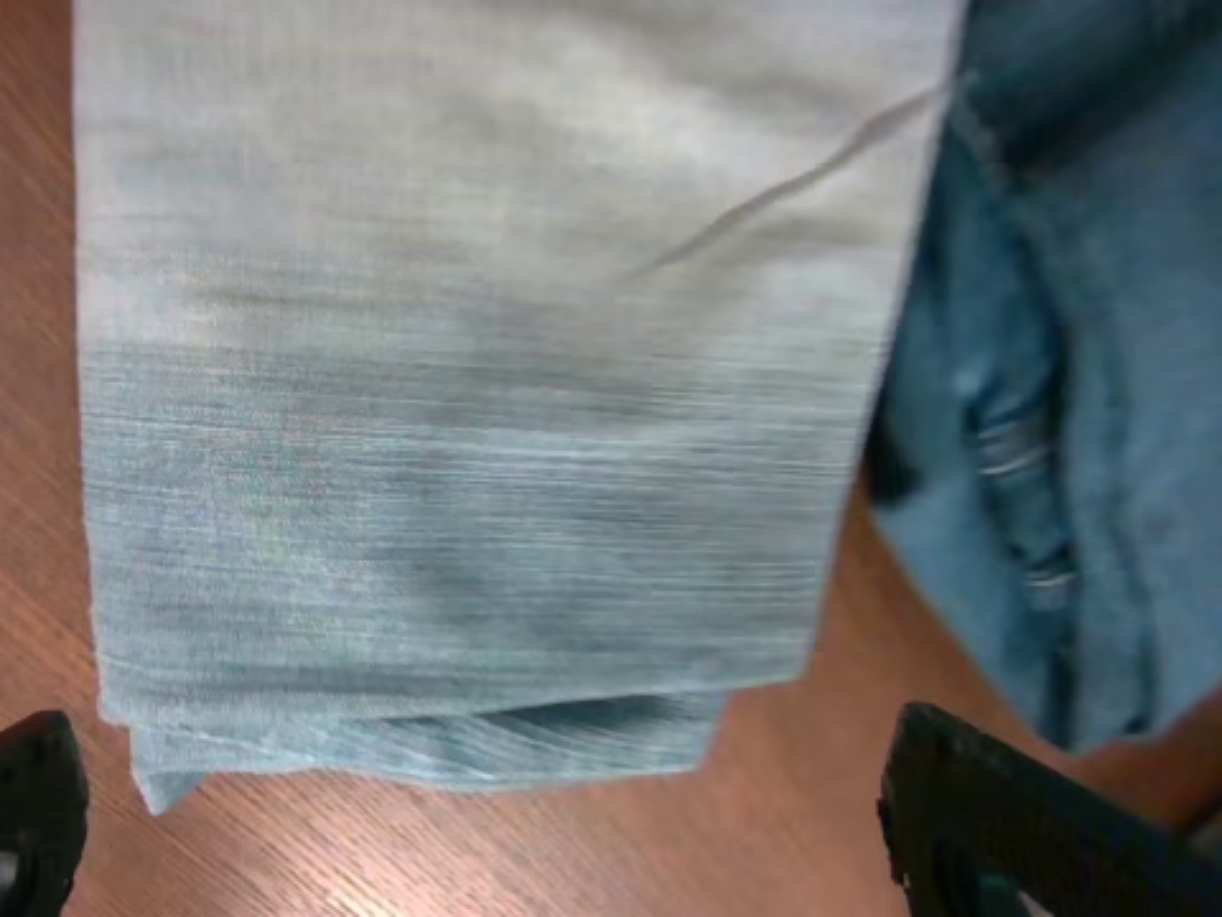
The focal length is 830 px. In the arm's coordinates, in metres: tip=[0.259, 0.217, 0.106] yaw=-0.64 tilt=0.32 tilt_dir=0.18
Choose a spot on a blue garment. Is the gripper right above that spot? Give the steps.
Blue garment: at (1085, 447)
Where the gripper would land: (407, 551)
Error right in the picture ≈ 0.166 m
Error up in the picture ≈ 0.014 m
Picture right, in the arm's axes = (cos(yaw), sin(yaw)) = (cos(-0.64), sin(-0.64)) = (0.802, -0.597)
Picture up, in the arm's axes = (-sin(yaw), cos(yaw)) = (0.597, 0.802)
Move = error right × picture right + error up × picture up = 0.166 × (0.802, -0.597) + 0.014 × (0.597, 0.802) = (0.141, -0.088) m
New position = tip + move = (0.259, 0.217) + (0.141, -0.088) = (0.400, 0.129) m
Length of the move = √(0.141² + (-0.088)²) = 0.166 m
Lined up (within 0.02 m)? 0.166 ≥ 0.02, so no
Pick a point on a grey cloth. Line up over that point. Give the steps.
Grey cloth: at (469, 429)
Where the gripper would land: (407, 551)
Error right in the picture ≈ 0.013 m
Error up in the picture ≈ 0.023 m
Picture right, in the arm's axes = (cos(yaw), sin(yaw)) = (cos(-0.64), sin(-0.64)) = (0.802, -0.597)
Picture up, in the arm's axes = (-sin(yaw), cos(yaw)) = (0.597, 0.802)
Move = error right × picture right + error up × picture up = 0.013 × (0.802, -0.597) + 0.023 × (0.597, 0.802) = (0.024, 0.011) m
New position = tip + move = (0.259, 0.217) + (0.024, 0.011) = (0.283, 0.228) m
Length of the move = √(0.024² + 0.011²) = 0.026 m
Lined up to begin with (within 0.02 m)? 0.026 ≥ 0.02, so no
